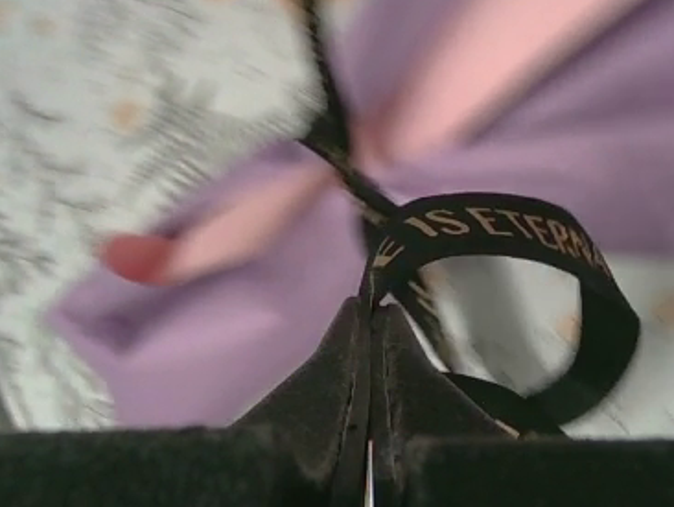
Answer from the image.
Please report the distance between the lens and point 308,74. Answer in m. 0.326
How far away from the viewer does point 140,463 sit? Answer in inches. 1.4
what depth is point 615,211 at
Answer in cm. 22.6
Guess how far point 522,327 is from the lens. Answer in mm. 281
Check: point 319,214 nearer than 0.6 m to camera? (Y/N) Y
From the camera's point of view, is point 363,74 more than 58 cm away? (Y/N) N
